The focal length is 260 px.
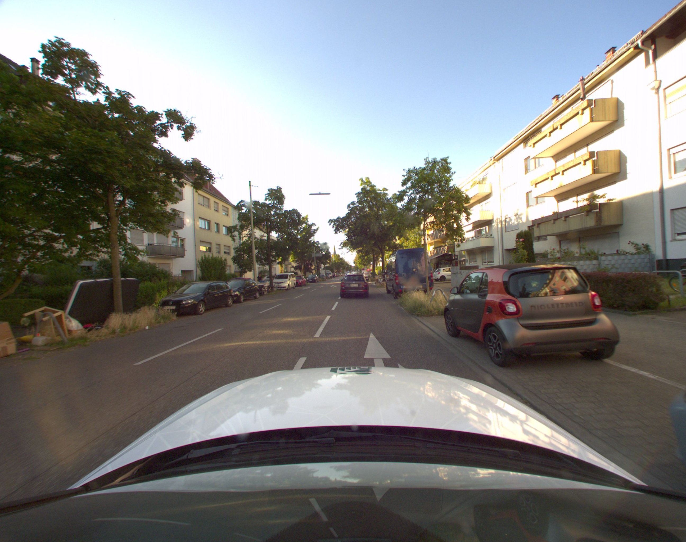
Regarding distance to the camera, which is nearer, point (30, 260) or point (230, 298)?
point (30, 260)

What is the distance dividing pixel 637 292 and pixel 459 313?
542 cm

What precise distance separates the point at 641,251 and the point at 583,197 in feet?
12.1

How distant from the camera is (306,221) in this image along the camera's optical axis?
3886 cm

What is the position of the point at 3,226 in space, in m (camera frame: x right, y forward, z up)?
(-9.95, 7.42, 1.24)

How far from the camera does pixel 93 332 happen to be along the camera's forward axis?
775 centimetres

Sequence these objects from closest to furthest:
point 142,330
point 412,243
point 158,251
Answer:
point 142,330 < point 158,251 < point 412,243

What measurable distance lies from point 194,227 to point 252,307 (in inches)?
824

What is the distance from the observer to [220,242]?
34.5m

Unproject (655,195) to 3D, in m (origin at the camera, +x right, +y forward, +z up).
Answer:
(14.71, 12.26, 3.49)

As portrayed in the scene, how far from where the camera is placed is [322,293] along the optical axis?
61.7 ft

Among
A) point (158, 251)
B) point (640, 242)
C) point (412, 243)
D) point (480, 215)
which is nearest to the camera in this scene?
point (640, 242)

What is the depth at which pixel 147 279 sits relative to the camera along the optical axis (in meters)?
17.3

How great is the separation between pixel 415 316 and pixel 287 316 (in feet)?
14.6

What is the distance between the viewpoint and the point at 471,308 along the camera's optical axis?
15.6ft

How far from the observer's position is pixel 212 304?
12575 millimetres

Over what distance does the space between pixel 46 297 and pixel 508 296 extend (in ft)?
56.1

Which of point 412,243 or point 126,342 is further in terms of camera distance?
point 412,243

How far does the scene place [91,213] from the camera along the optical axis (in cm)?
963

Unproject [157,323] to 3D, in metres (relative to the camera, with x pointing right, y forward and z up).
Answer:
(-7.05, 9.49, -1.96)

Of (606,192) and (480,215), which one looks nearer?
(606,192)

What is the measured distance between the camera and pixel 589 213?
14.0m

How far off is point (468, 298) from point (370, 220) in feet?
63.1
